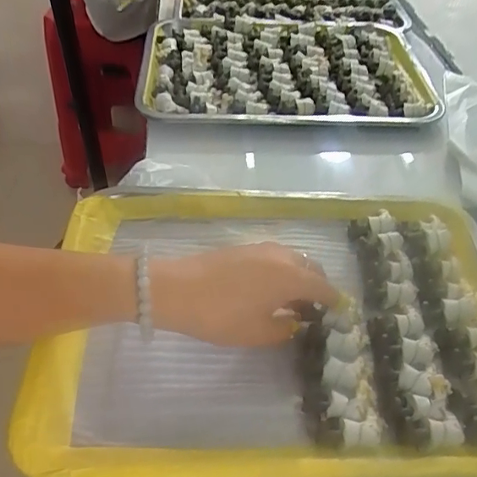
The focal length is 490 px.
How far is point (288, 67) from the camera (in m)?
0.579
